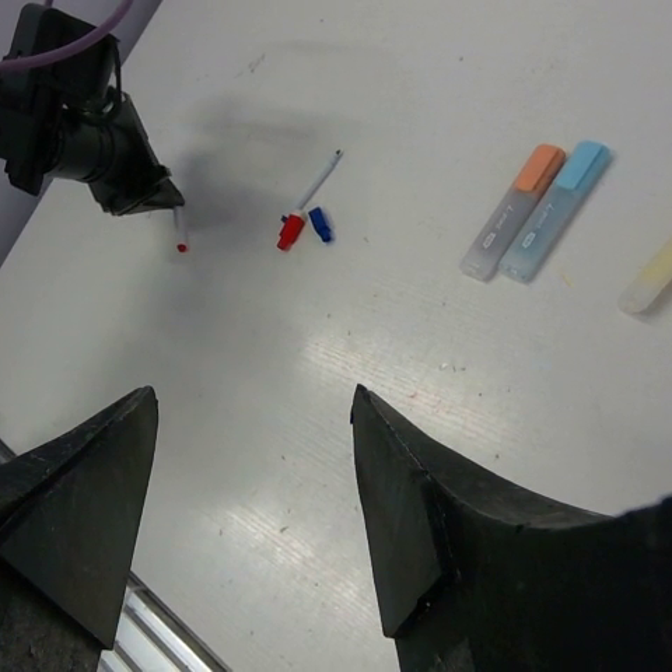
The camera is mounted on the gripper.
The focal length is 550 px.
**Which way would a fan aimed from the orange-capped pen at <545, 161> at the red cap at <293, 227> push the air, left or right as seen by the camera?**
left

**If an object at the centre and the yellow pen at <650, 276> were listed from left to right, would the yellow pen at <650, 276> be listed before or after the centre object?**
after

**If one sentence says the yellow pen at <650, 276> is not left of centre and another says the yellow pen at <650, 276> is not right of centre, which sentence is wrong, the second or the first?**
the second

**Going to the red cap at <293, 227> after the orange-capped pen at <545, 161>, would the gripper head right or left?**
left

